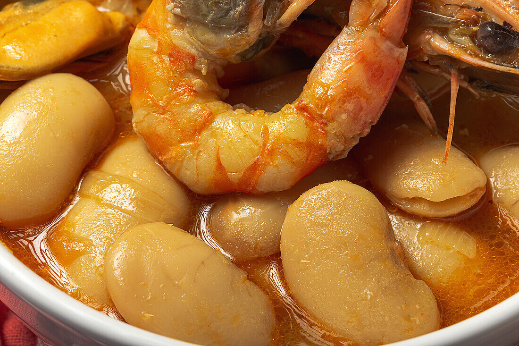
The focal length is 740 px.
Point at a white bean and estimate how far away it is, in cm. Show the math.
Position in the image: (114, 212)
Edges: (69, 273), (153, 159)
Span in pixels = √((153 - 69)² + (273 - 159)²) = 142 px
Actual span ≈ 2.2 cm
Distance = focal length · actual span / span in pixels = 740 · 2.2 / 142 = 11.5 cm
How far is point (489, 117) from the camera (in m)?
0.13
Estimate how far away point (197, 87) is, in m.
0.12
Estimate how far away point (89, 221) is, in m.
0.11
